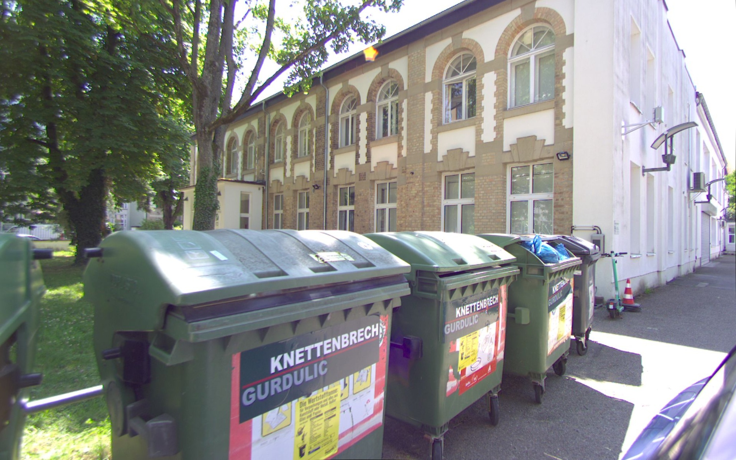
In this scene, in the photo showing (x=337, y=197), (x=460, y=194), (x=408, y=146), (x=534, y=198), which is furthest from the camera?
(x=337, y=197)

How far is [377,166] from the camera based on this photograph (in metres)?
13.3

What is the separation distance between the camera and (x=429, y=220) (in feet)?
38.5

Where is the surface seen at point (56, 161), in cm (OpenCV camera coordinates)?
(-1096, -219, 1360)

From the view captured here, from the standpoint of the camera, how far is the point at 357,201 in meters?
14.1

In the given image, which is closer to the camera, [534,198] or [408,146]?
[534,198]

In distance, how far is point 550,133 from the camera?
9382 millimetres

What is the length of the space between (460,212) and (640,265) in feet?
15.4

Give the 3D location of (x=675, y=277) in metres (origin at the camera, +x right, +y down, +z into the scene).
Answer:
(11.32, 1.80, 13.79)

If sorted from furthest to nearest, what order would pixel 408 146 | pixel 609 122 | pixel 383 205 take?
1. pixel 383 205
2. pixel 408 146
3. pixel 609 122

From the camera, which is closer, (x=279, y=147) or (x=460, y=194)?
(x=460, y=194)

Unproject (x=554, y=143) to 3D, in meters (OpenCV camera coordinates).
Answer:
(4.61, -1.90, 9.14)

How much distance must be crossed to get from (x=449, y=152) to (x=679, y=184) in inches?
400

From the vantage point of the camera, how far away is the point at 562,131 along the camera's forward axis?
8.98 m

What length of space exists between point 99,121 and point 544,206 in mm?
13556

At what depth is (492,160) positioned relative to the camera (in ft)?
33.7

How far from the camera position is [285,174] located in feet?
58.1

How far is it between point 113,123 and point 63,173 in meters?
3.76

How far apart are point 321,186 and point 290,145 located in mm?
3240

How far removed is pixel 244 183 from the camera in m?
18.3

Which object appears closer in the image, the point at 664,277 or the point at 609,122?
the point at 609,122

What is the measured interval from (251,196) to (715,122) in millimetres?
28532

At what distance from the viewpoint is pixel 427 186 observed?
1182 cm
